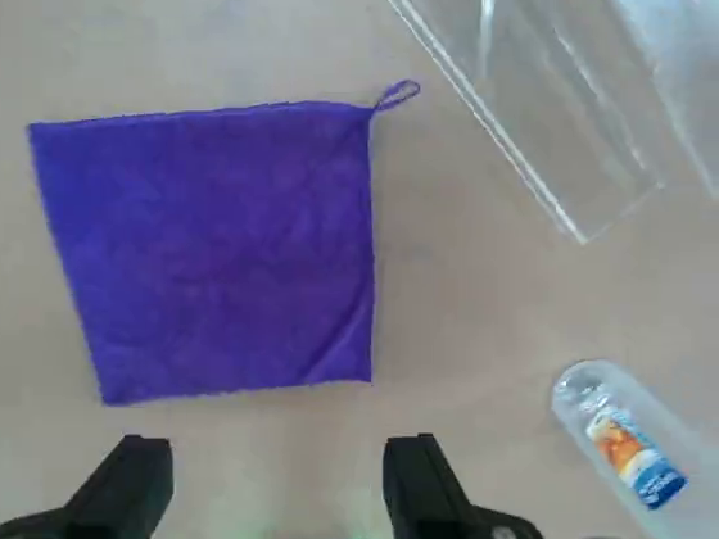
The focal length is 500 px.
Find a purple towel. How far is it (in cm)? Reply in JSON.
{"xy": [213, 231], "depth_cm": 45.8}
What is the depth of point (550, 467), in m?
0.608
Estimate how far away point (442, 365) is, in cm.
53.6
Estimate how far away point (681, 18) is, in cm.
40.5
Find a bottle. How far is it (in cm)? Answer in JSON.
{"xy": [650, 457], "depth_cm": 42.6}
